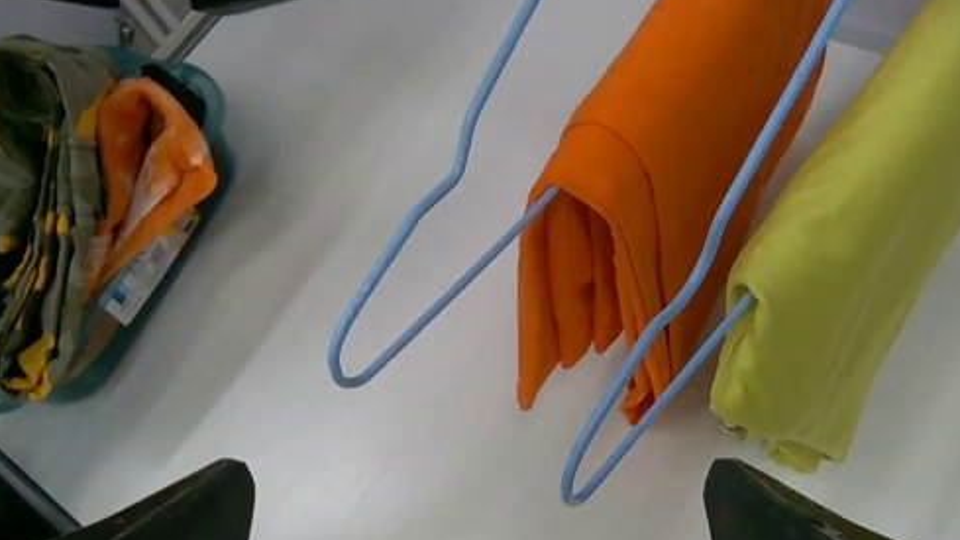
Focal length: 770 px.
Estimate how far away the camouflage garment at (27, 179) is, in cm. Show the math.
Actual span ≈ 25.8 cm
Opposite edges: (4, 390), (43, 43)
Span in the image = sqrt((43 - 4)^2 + (390 - 43)^2) = 349 px
Depth = focal length * actual span / span in the image = 770 * 25.8 / 349 = 56.9 cm
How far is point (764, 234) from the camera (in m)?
0.286
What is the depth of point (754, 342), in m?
0.276
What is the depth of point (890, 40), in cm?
65.2
